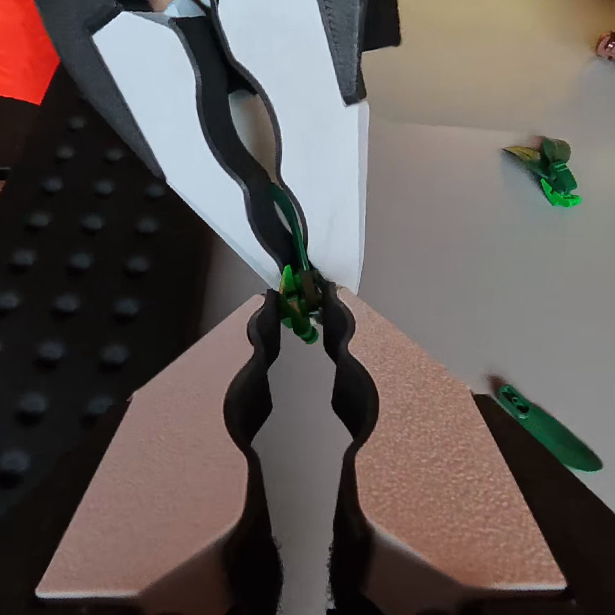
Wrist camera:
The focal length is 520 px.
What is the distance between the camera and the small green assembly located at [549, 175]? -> Around 0.282 metres.
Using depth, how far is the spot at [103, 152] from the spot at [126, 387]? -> Around 0.127 metres.
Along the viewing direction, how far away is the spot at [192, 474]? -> Around 0.078 metres.
